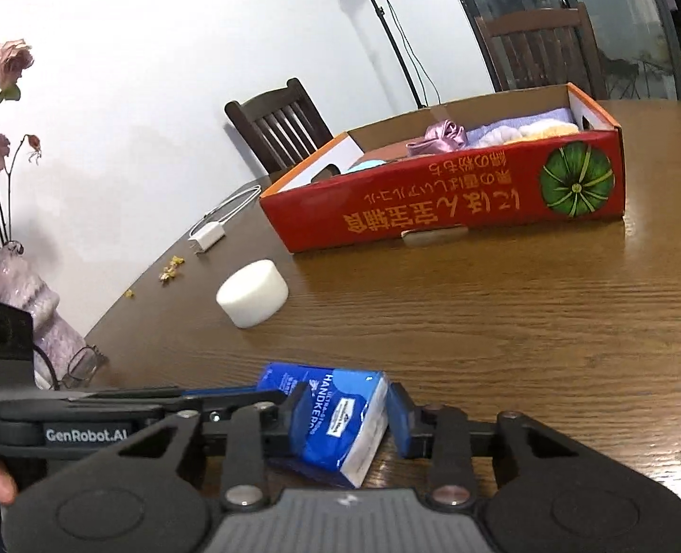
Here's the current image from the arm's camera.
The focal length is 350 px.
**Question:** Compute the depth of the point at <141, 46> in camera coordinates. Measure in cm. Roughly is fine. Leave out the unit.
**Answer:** 67

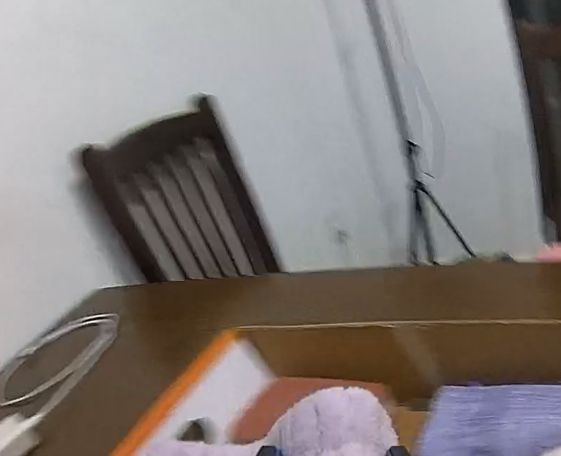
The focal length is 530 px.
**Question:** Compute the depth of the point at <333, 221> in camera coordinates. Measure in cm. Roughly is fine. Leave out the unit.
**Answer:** 167

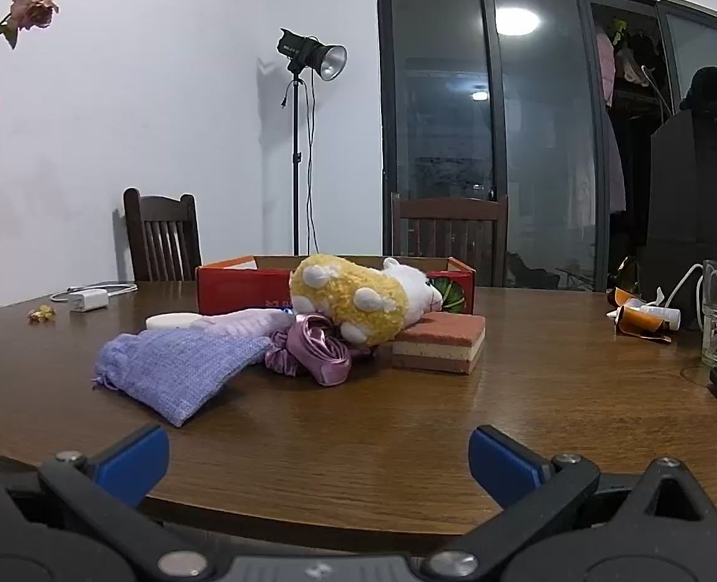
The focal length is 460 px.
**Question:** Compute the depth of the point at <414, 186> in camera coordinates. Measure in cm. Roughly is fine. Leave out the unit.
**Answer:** 231

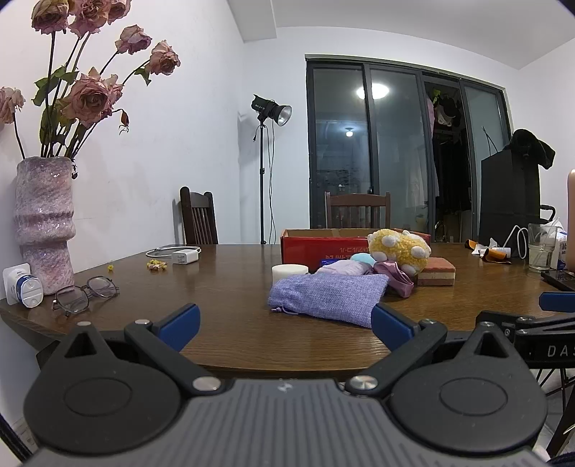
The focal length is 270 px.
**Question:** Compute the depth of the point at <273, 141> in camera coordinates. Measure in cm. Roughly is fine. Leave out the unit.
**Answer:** 218

